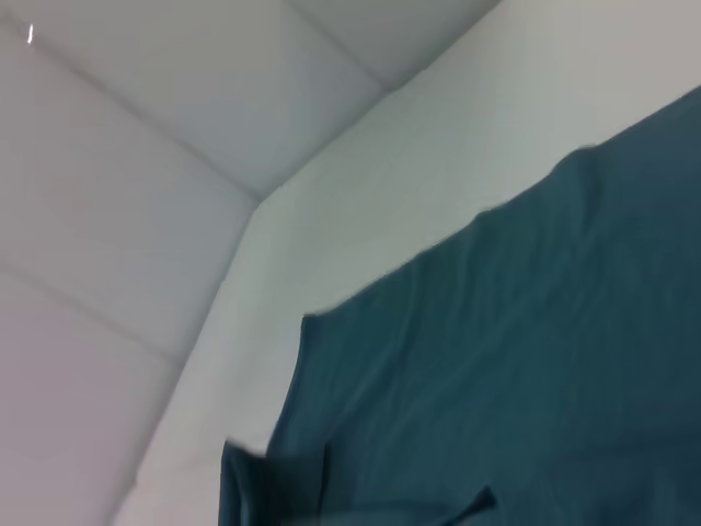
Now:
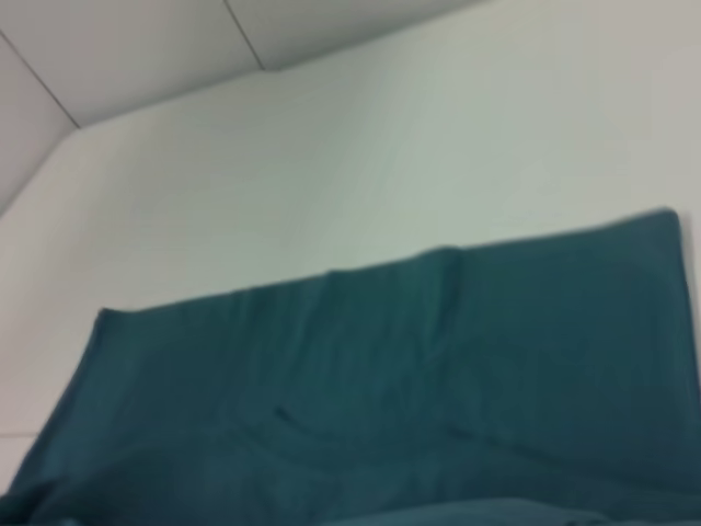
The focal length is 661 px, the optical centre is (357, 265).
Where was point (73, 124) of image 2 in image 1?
[258, 200]
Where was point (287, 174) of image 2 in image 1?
[429, 158]
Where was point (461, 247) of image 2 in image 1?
[594, 146]
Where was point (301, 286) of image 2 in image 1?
[457, 238]
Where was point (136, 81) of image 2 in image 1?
[295, 140]
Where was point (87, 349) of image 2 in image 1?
[299, 352]
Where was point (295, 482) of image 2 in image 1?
[482, 390]
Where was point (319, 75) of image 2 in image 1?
[441, 69]
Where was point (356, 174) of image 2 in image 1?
[487, 131]
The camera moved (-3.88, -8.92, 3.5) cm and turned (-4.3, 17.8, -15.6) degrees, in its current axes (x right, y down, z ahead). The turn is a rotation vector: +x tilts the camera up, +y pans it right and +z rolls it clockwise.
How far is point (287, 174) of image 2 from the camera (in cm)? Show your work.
Same point in image 1: (429, 158)
Lens distortion: small
With the camera's turn undone = (429, 158) rotated by (4.3, -17.8, 15.6) degrees = (258, 101)
Shift in y = 101 - 174 = -73 px
Pixels from centre = 101 - 265 = -164 px
Depth = (focal length × move down - pixels from centre × move ahead) / shift = (661 × (-8.92) - (-164) × 3.5) / (-73) = (-5896.12 - (-574)) / (-73) = -5322.12 / (-73) = 72.9 cm
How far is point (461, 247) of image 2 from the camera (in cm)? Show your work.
Same point in image 1: (594, 146)
Lens distortion: small
With the camera's turn undone = (594, 146) rotated by (4.3, -17.8, 15.6) degrees = (411, 142)
Shift in y = 142 - 247 = -105 px
Pixels from centre = 142 - 265 = -123 px
Depth = (focal length × move down - pixels from centre × move ahead) / shift = (661 × (-8.92) - (-123) × 3.5) / (-105) = (-5896.12 - (-430.5)) / (-105) = -5465.62 / (-105) = 52.1 cm
